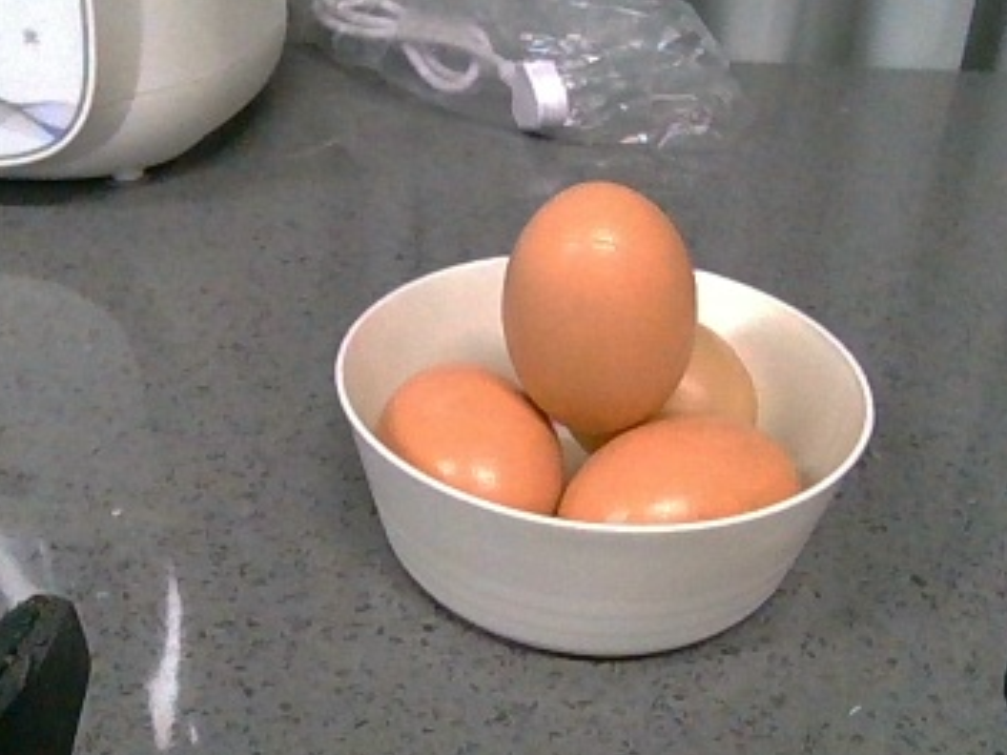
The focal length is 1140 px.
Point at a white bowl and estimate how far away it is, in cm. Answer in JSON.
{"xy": [542, 579], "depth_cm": 22.3}
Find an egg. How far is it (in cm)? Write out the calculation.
Location: (599, 293)
Edge pixels: (599, 181), (599, 433)
Span in the image = 433 - 181 = 252 px
Real span ~ 5.4 cm
Distance = focal length * real span / span in the image = 1140 * 5.4 / 252 = 24.4 cm
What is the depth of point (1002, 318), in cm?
38.2
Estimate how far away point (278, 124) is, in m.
0.54
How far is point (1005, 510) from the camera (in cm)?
29.0
